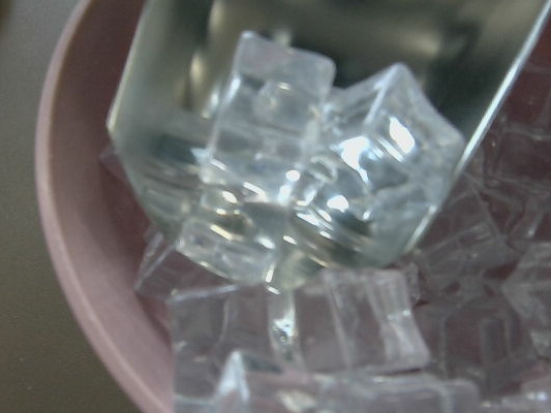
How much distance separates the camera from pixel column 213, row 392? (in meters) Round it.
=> The depth is 0.10 meters.
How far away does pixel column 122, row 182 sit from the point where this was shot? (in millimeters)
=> Somewhere near 156 millimeters.
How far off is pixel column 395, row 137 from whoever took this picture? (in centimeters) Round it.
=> 13 centimeters from the camera.
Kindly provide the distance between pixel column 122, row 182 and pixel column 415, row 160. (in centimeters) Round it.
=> It comes to 9 centimeters.
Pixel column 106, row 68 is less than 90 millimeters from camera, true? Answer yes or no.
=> No
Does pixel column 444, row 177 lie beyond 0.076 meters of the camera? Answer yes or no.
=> Yes
